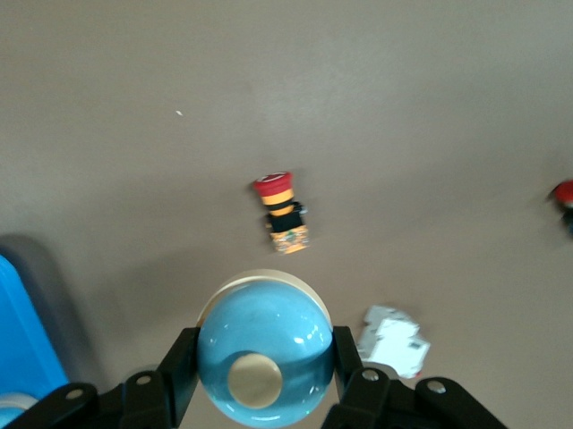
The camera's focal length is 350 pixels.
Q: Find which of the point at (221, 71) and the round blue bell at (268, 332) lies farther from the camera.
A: the point at (221, 71)
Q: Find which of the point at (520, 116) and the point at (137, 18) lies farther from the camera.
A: the point at (520, 116)
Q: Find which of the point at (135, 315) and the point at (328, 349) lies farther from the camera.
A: the point at (135, 315)
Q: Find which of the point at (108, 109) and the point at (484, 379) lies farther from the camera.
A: the point at (484, 379)
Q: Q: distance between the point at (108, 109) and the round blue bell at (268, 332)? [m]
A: 0.286 m
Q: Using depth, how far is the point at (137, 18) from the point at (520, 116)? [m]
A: 0.417 m
